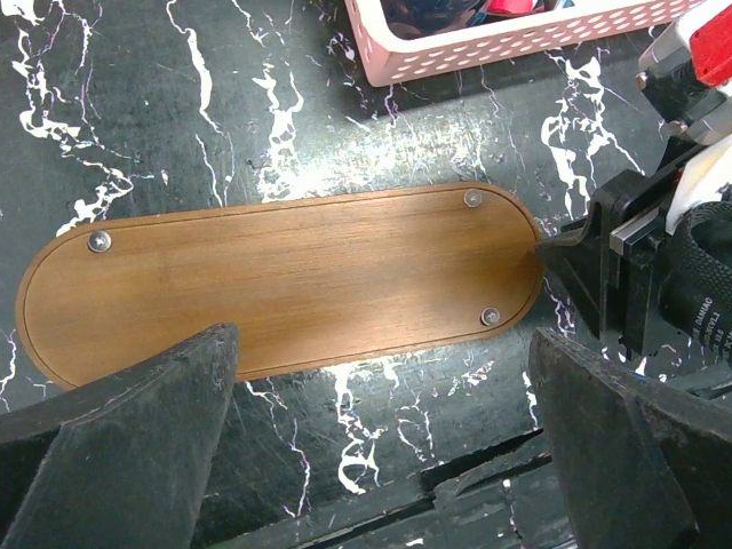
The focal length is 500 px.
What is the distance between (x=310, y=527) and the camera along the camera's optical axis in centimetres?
32.8

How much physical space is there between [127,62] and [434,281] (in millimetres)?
226

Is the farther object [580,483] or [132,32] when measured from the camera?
[132,32]

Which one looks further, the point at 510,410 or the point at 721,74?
the point at 510,410

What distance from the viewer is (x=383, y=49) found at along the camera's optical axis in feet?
0.803

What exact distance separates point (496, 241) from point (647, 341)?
11.4cm

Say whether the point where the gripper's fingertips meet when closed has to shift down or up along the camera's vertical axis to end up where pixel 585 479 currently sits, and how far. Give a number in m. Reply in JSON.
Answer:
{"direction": "down", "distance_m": 0.027}

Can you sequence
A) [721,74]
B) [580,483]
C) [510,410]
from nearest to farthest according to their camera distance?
[580,483] < [721,74] < [510,410]

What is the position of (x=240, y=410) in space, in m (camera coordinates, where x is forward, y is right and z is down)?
(0.317, -0.079, 0.086)

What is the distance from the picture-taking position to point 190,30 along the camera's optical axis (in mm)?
304

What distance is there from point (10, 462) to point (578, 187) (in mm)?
358

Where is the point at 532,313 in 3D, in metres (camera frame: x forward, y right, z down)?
(0.347, 0.119, 0.028)

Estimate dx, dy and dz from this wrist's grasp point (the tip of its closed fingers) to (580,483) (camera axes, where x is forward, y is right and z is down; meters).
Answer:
(-0.039, 0.044, 0.029)

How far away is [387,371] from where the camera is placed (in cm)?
33.1

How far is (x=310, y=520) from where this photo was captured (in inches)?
12.90

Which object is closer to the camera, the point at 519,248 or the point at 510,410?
the point at 519,248

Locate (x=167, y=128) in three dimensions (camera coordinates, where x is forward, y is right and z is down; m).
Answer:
(0.304, -0.120, -0.088)

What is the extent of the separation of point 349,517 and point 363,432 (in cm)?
6.0

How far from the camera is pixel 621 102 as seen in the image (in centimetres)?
35.3

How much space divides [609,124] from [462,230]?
0.149 m

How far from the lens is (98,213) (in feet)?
0.982

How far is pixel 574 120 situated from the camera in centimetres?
34.7

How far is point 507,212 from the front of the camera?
31.3 centimetres

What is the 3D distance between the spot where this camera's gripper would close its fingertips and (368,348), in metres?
0.155

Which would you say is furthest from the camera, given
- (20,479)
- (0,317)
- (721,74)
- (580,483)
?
(0,317)

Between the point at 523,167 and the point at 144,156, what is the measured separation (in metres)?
0.246

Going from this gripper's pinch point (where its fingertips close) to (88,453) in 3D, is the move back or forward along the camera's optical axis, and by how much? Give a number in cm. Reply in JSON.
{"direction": "back", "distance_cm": 7.0}
